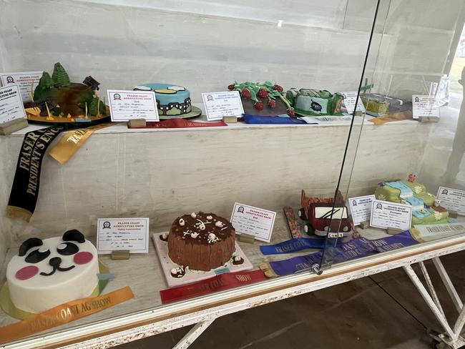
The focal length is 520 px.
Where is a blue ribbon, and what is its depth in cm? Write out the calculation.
Pixel: (343, 253)
Opposite edges: (271, 267), (411, 237)
Size in the image = √((411 - 271)² + (267 - 237)²) = 143 px
True size ≈ 43.6 cm
Depth = focal length · true size / size in the image = 520 · 43.6 / 143 = 158.5 cm
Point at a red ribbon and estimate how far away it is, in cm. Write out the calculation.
Pixel: (211, 285)
Opposite edges: (161, 297), (264, 274)
Size in the image = √((264 - 161)² + (297 - 274)²) = 106 px
True size ≈ 28.2 cm
Depth = focal length · true size / size in the image = 520 · 28.2 / 106 = 138.3 cm
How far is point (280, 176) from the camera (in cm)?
179.3
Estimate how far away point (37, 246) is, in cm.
133.3
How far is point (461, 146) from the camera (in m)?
2.026
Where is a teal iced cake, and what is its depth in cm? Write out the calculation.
Pixel: (172, 100)
Opposite edges: (136, 86), (199, 115)
Size in the image = √((199 - 136)² + (115 - 86)²) = 69 px
True size ≈ 22.0 cm
Depth = focal length · true size / size in the image = 520 · 22.0 / 69 = 165.8 cm
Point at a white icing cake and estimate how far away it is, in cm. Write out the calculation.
Pixel: (52, 272)
Opposite edges: (9, 290), (96, 252)
Size in the image = √((96 - 9)² + (290 - 252)²) = 95 px
True size ≈ 23.3 cm
Depth = focal length · true size / size in the image = 520 · 23.3 / 95 = 127.5 cm
